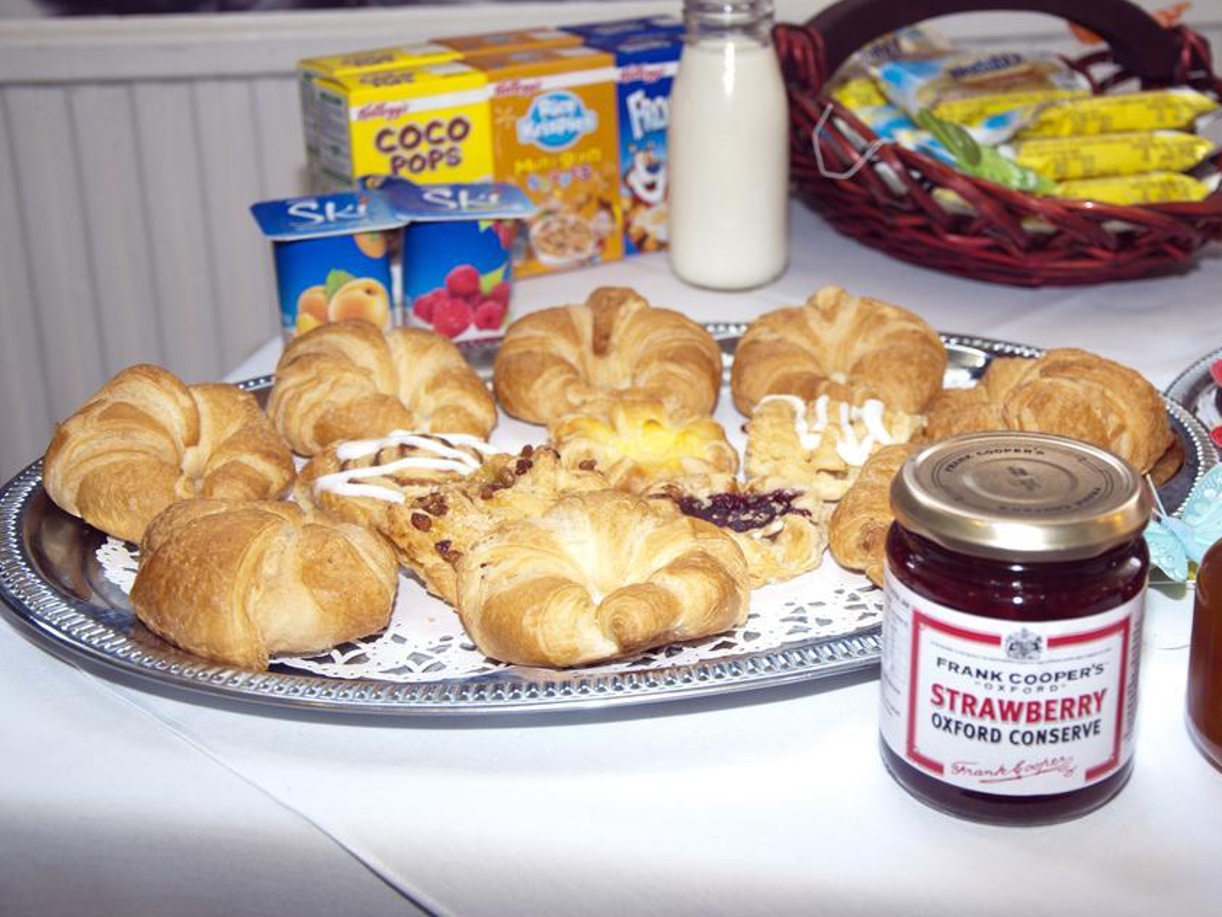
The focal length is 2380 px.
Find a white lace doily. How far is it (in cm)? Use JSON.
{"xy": [455, 656], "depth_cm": 83.2}
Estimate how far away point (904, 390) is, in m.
1.00
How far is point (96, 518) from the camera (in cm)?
89.3
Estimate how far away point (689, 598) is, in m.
0.81
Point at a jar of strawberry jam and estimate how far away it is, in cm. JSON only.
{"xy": [1013, 627], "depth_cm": 71.4}
